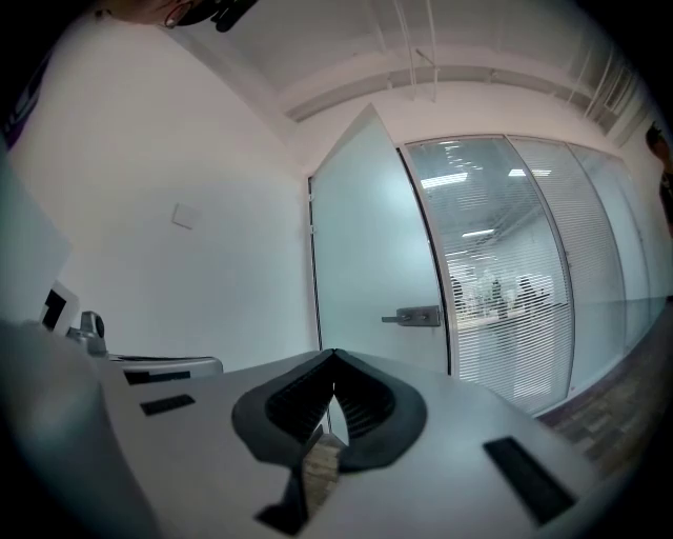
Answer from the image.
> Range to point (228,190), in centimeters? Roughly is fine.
66
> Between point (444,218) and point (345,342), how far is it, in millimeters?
1041
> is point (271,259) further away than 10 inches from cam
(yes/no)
yes
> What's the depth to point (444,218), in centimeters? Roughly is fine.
93
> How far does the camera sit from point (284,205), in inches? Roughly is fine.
43
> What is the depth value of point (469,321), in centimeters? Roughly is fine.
78
